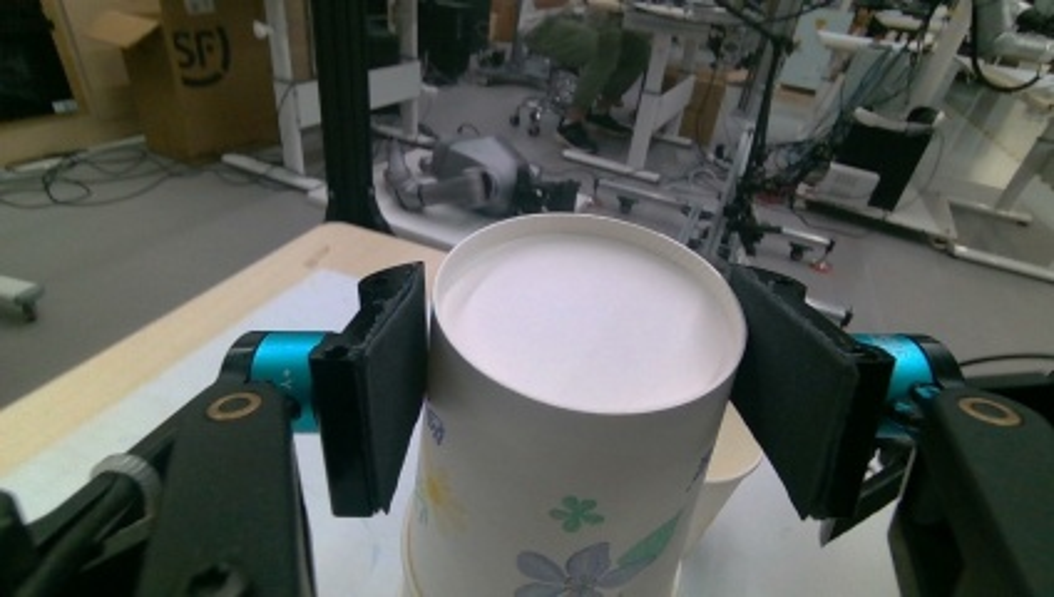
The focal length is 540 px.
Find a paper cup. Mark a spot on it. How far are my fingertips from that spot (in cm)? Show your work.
Where the fingertips would meet: at (573, 333), depth ≈ 11.4 cm
Paper cup: at (590, 329), depth ≈ 8.8 cm
Forward = object depth − fingertip depth = 8.8 − 11.4 = -2.6 cm
Right of the fingertips ≈ 0.1 cm
Down from the fingertips ≈ -0.2 cm
Total distance = √(forward² + right² + down²) = √((-2.6)² + 0.1² + (-0.2)²) = 2.6 cm
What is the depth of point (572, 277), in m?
0.098
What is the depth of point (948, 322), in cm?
176.9
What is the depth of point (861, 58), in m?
2.630
